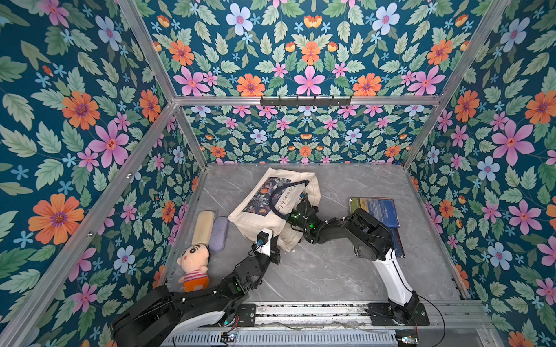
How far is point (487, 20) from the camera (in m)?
0.717
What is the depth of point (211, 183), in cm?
115.0
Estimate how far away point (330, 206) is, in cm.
104.5
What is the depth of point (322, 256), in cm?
89.3
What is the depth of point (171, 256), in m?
0.942
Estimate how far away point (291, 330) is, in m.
0.723
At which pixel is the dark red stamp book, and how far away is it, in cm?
(359, 253), 59.9 cm
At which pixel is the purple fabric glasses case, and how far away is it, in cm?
(218, 234), 91.6 cm
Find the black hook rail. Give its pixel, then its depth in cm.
(314, 101), 92.4 cm
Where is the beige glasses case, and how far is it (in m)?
(201, 234), 0.910 m
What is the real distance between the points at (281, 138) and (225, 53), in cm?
46.0
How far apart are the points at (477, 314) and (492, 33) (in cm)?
99.4
